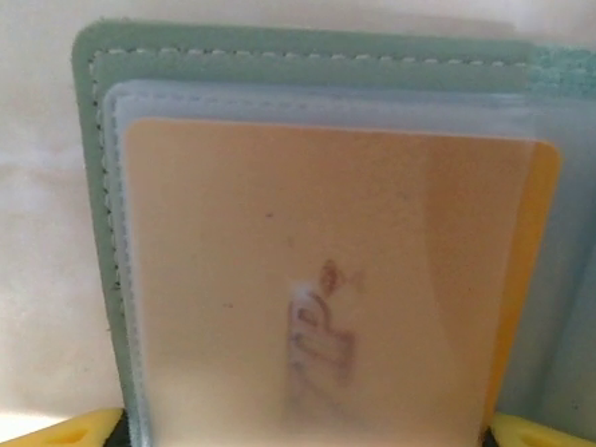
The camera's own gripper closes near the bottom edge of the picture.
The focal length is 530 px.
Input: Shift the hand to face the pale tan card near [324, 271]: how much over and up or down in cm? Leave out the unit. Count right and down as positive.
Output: [+0.3, -3.8]
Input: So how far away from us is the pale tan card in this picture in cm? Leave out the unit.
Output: 7.2
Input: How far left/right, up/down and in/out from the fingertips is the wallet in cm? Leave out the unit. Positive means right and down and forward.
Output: [+0.9, -4.2, -0.7]
